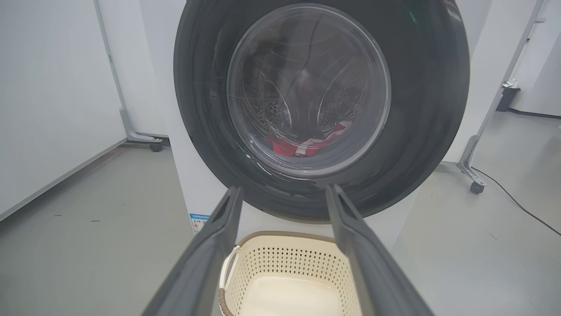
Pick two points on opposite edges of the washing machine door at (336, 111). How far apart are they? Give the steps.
Real size ≈ 43.4 cm
Edges: (180, 111), (463, 111)
Size in pixels = 463 - 180 = 283 px
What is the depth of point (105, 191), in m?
0.806
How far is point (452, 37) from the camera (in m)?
0.246
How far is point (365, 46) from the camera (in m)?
0.338
